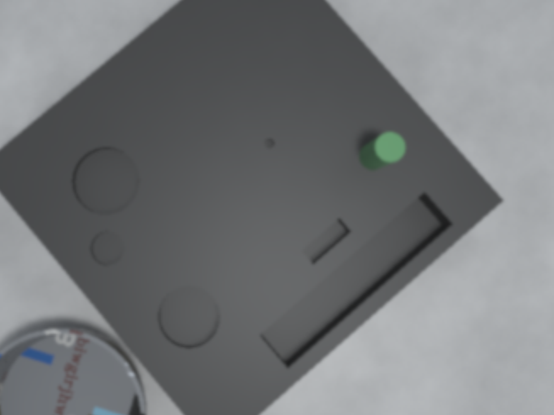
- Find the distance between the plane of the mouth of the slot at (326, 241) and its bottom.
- Roughly 1.1 cm.
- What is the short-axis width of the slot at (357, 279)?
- Roughly 2.2 cm.
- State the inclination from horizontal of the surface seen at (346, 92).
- Roughly 0 deg.
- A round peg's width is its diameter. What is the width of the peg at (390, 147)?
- Roughly 1.4 cm.
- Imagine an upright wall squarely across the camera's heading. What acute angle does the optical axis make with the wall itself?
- Roughly 5 deg.
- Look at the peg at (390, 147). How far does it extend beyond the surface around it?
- Roughly 3.7 cm.
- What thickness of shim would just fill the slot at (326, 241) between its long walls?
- Roughly 0.9 cm.
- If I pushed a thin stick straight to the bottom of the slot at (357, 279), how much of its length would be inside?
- Roughly 1.8 cm.
